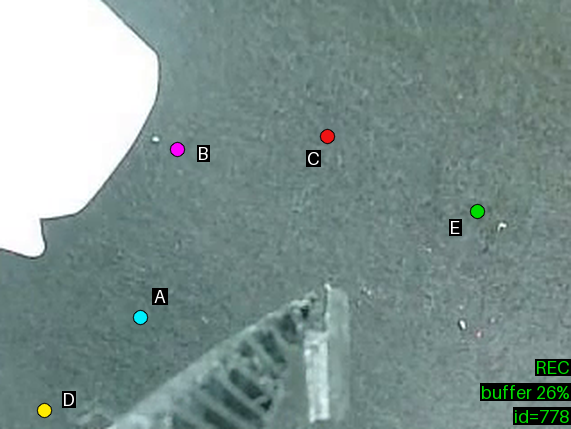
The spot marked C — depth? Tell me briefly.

I'd say 19.6 centimeters.

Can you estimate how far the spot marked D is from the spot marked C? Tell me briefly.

10.4 centimeters or so.

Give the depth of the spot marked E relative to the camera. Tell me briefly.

Around 19.9 centimeters.

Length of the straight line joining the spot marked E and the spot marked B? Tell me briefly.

7.5 centimeters or so.

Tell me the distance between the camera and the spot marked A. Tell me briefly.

The spot marked A sits about 21.3 centimeters away.

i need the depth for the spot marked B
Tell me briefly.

Around 19.9 centimeters.

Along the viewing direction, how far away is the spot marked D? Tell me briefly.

22.2 centimeters or so.

